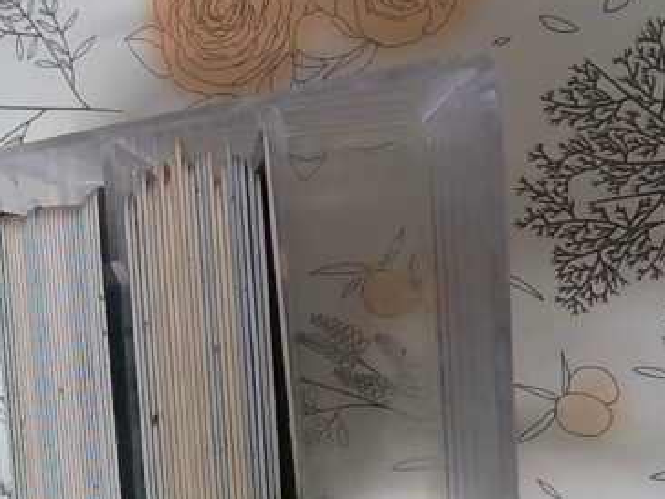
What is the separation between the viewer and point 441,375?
15.7cm

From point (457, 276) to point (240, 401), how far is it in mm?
62

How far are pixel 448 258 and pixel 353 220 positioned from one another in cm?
2.3

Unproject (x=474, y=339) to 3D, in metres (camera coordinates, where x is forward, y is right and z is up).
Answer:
(0.154, 0.030, -0.019)

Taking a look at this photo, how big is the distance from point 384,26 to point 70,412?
0.339ft

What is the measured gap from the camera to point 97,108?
18.3cm

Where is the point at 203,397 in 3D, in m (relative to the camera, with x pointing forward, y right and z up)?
(0.116, -0.021, -0.024)

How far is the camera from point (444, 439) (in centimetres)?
15.7

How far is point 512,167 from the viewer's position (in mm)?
152

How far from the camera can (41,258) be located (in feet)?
0.41

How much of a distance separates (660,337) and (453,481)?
52 millimetres

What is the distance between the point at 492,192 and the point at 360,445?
0.06 m

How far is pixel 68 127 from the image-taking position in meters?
0.18

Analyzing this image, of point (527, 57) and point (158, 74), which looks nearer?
point (527, 57)

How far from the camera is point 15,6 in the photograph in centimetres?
19.0

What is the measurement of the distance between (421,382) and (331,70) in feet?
0.24

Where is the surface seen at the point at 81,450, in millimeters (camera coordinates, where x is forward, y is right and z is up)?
(124, -45, -36)

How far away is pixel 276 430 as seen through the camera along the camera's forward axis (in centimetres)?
11.2

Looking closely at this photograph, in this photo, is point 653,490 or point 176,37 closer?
point 653,490

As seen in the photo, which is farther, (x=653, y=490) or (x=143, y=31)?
(x=143, y=31)

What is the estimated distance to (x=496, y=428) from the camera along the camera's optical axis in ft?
0.50
